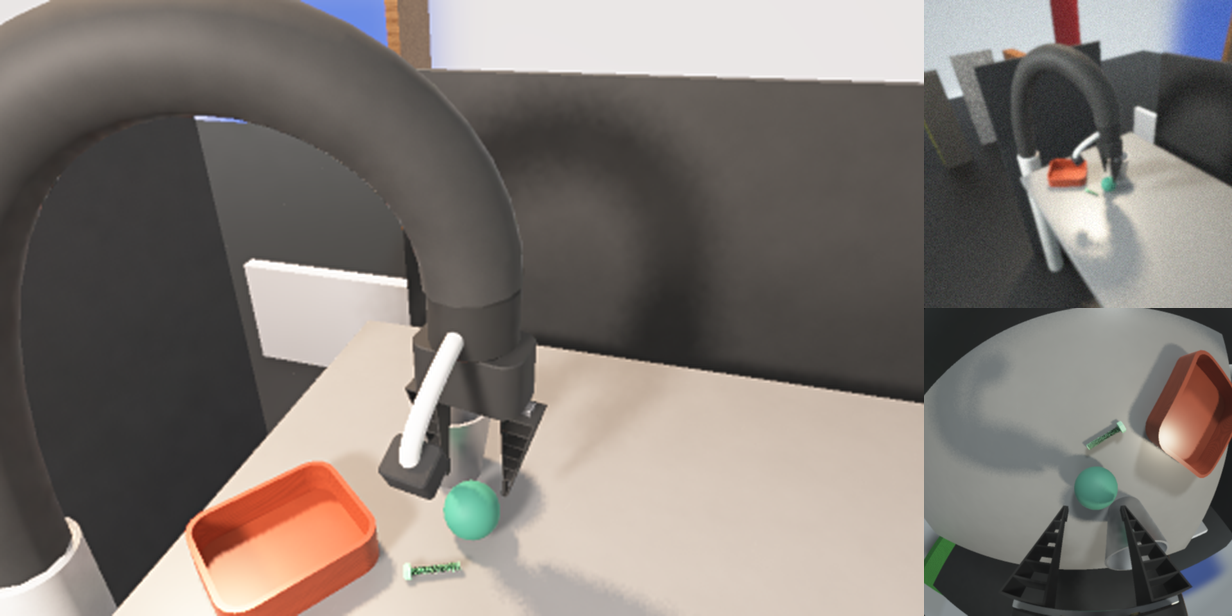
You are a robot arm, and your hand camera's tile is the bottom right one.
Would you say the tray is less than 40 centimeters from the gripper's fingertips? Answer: Yes
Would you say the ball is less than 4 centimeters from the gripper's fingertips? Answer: Yes
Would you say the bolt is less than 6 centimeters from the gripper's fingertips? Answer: No
